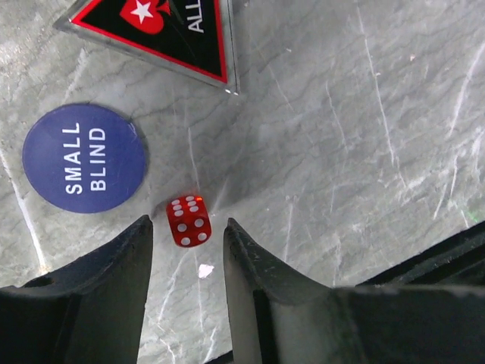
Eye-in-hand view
What would you say the width of the blue SMALL BLIND button at 85,158 is? Round it. Say it as you would aloud.
=> five centimetres
The small red die at 189,221 less wide than 4 centimetres? Write 1 for yes and 0 for no.
=> 1
At what distance from the camera does the blue SMALL BLIND button at 85,158 appear? Round it. Say it as you would aloud.
=> thirteen centimetres
